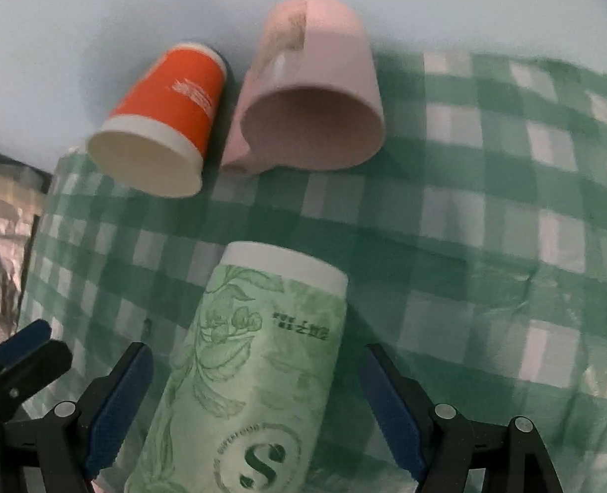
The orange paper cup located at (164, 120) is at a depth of 16.3 centimeters.
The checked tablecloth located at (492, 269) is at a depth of 13.8 centimeters.
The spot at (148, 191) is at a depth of 22.7 centimeters.
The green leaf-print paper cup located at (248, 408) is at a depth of 9.1 centimeters.
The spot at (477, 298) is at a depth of 13.7 centimeters.
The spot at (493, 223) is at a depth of 14.3 centimeters.
